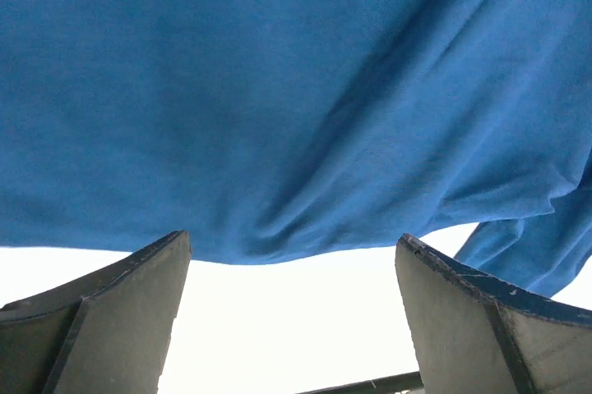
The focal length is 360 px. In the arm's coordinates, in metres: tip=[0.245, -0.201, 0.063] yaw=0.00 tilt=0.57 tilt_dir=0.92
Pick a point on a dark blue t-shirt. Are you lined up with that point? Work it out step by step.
Dark blue t-shirt: at (301, 129)
Where the gripper would land: (257, 200)
Gap right in the image ≈ 0.023 m
Gap up in the image ≈ 0.037 m
Image right, in the arm's axes = (cos(yaw), sin(yaw)) = (cos(0.00), sin(0.00)) = (1.000, 0.000)
Image up, in the arm's axes = (-sin(yaw), cos(yaw)) = (0.000, 1.000)
Move = gap right × image right + gap up × image up = 0.023 × (1.000, 0.000) + 0.037 × (0.000, 1.000) = (0.023, 0.037) m
New position = tip + move = (0.245, -0.201) + (0.023, 0.037) = (0.268, -0.164) m
Distance to move = √(0.023² + 0.037²) = 0.044 m
Lined up (within 0.02 m)? 0.044 ≥ 0.02, so no
